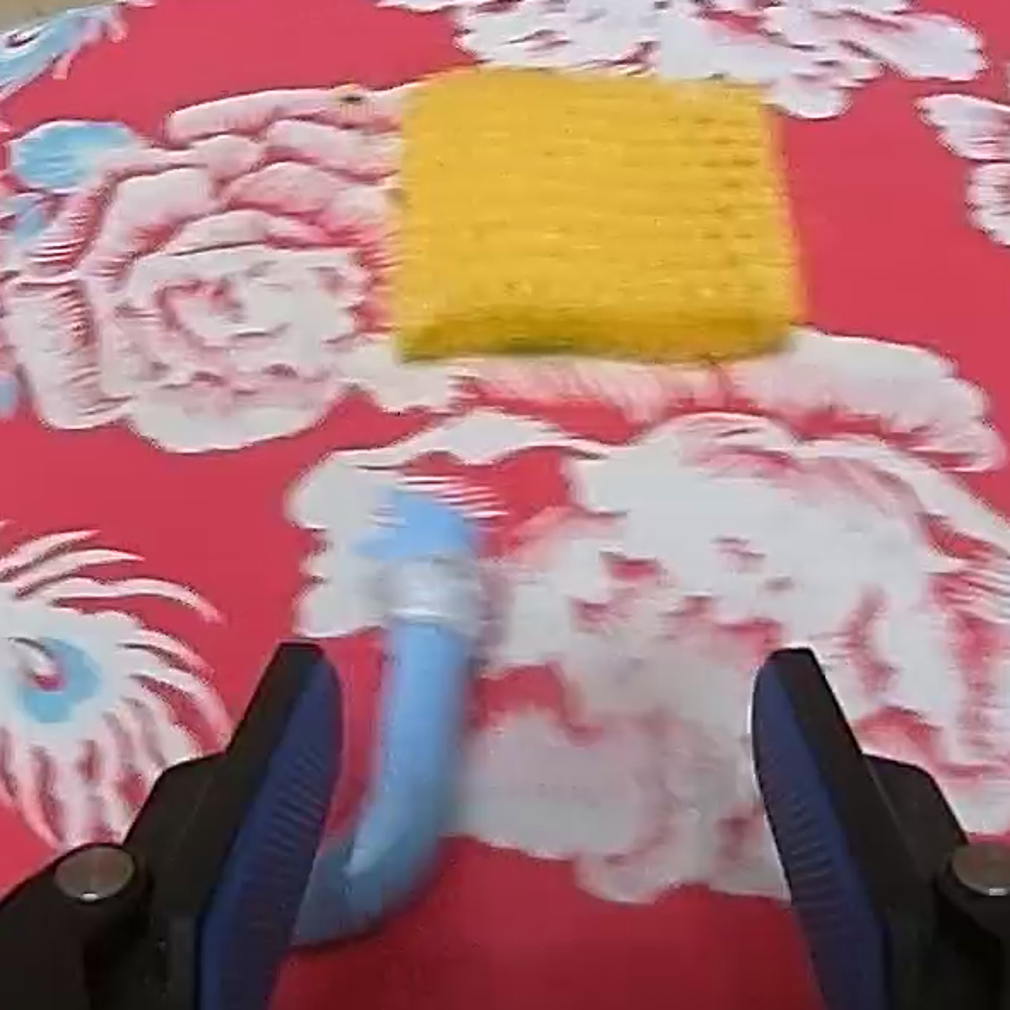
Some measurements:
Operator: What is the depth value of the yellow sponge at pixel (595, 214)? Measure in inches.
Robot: 8.2 inches
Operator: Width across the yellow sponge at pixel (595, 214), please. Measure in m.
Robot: 0.079 metres
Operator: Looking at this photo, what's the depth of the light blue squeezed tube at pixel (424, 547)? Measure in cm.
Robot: 15.6 centimetres
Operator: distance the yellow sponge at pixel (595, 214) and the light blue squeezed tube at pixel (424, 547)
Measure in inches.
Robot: 3.3 inches
